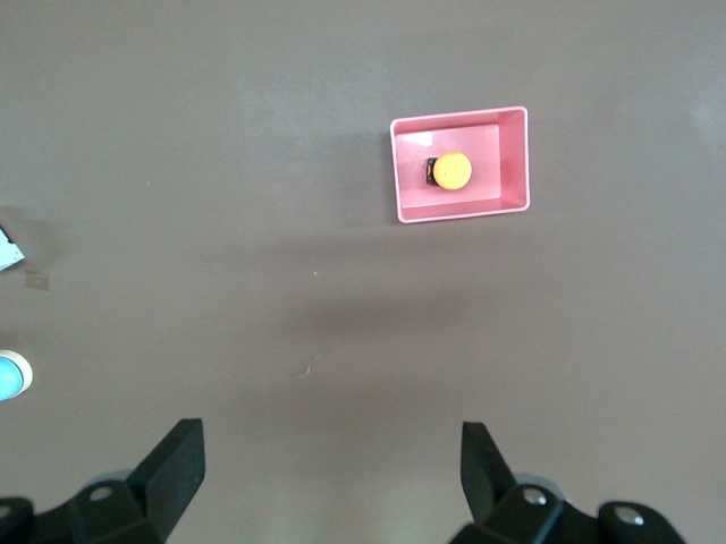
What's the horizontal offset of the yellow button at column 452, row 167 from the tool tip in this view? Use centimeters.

10.3 centimeters right or so.

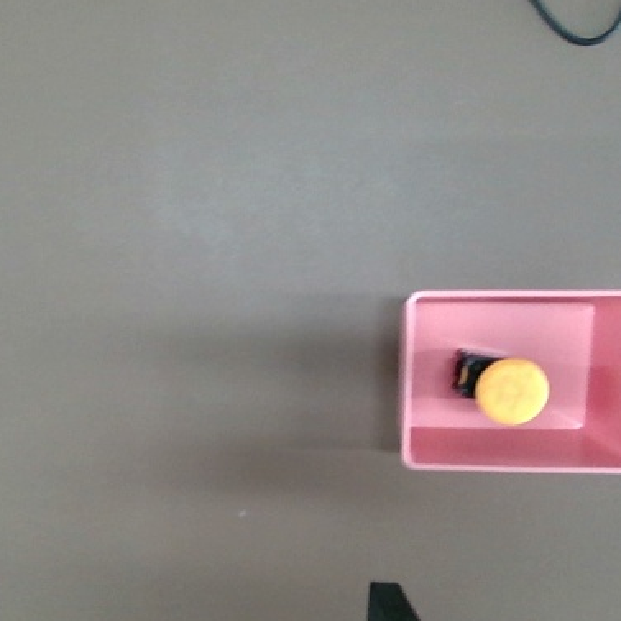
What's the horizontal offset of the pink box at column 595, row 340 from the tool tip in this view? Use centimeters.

26.3 centimeters right or so.

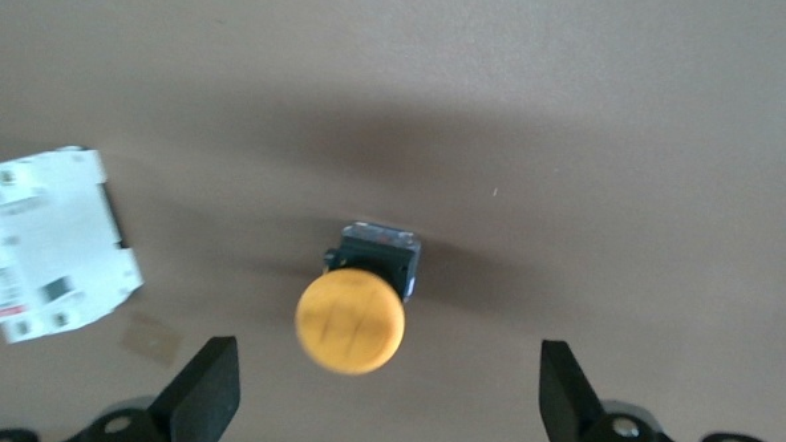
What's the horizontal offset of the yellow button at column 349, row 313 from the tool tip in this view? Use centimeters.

1.6 centimeters left or so.

